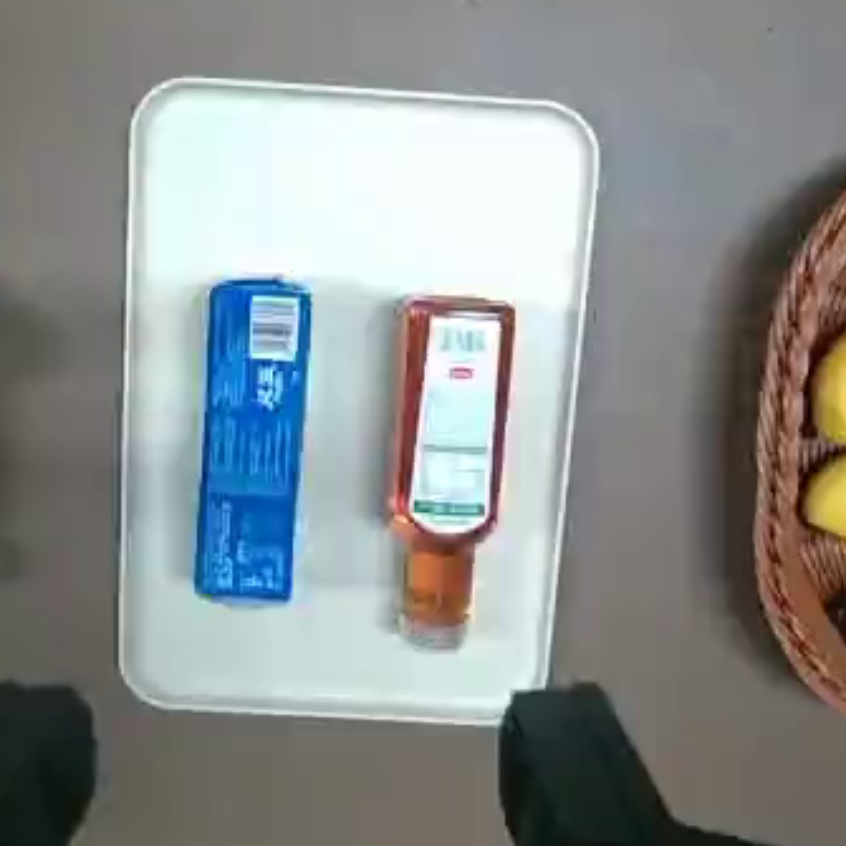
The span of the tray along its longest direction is 382 millimeters.
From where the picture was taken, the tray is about 612 millimeters away.
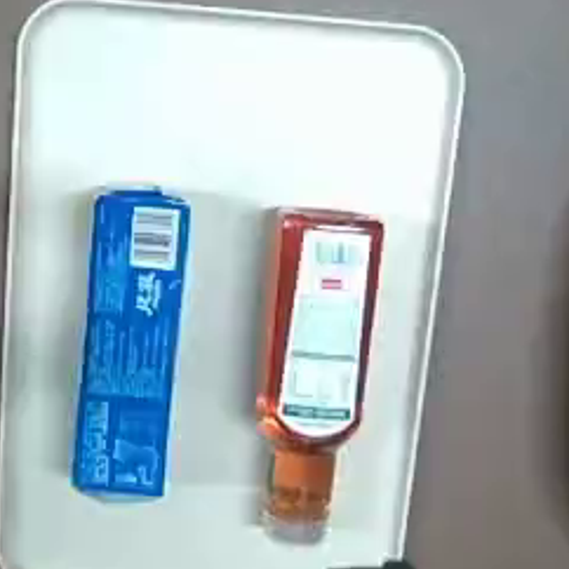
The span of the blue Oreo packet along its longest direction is 179 millimeters.
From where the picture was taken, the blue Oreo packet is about 518 millimeters away.
